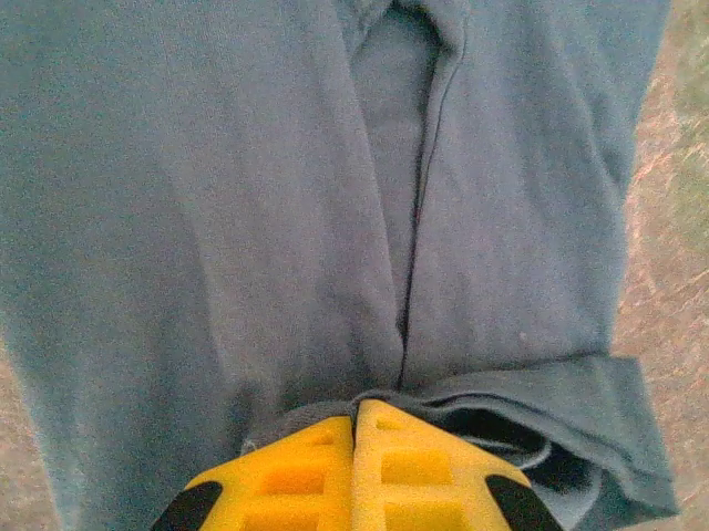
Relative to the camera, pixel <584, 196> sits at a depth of 17 cm.
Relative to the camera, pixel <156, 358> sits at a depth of 12 cm.
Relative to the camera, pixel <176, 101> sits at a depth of 12 cm.
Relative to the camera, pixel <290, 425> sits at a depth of 12 cm.
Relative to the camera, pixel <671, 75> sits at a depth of 19 cm.
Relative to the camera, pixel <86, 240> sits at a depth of 12 cm.
